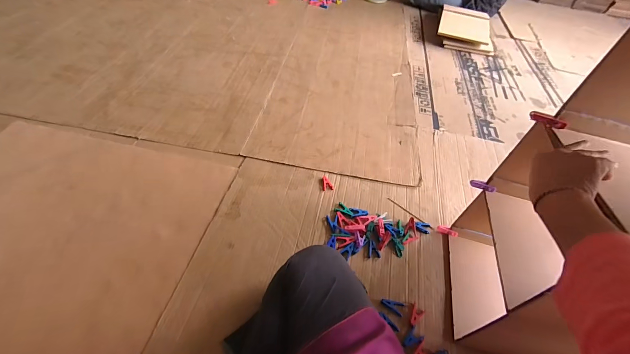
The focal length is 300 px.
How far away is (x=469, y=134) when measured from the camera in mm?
1102

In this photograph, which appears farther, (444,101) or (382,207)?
(444,101)

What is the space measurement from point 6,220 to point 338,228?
2.525 ft

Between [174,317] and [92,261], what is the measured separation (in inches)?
9.06

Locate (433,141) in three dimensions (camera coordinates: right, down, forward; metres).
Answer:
(0.422, -0.127, 1.064)

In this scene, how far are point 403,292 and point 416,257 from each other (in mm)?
105

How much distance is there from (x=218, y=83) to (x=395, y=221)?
853mm

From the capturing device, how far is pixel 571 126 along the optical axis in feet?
1.574

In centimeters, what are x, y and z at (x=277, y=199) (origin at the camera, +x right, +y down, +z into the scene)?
(-10.7, 6.3, 85.0)

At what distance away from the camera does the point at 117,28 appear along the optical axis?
53.38 inches

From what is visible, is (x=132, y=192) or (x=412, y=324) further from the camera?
(x=132, y=192)

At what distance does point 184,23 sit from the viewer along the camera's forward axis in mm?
1440

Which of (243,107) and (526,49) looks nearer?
(243,107)

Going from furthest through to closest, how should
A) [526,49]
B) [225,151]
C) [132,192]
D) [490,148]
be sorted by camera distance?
[526,49]
[490,148]
[225,151]
[132,192]

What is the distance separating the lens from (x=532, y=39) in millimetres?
1641

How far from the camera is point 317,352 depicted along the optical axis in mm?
479

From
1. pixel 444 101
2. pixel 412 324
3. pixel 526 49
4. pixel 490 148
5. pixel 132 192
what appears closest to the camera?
pixel 412 324

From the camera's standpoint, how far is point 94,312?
1.931 ft

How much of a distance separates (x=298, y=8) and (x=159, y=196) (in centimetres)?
133.6

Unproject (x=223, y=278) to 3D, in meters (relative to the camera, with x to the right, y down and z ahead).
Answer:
(-0.210, 0.234, 0.687)

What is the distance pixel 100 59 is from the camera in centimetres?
120.3

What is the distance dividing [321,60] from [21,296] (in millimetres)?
1238

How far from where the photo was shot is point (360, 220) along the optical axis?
0.818m
